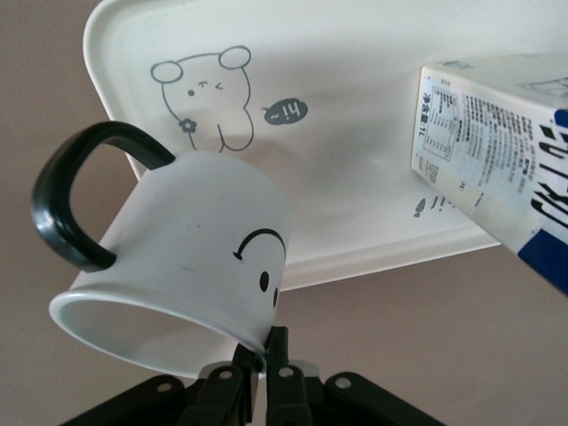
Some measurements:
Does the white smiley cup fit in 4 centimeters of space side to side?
no
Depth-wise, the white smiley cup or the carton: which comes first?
the white smiley cup
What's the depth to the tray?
21.4 centimeters
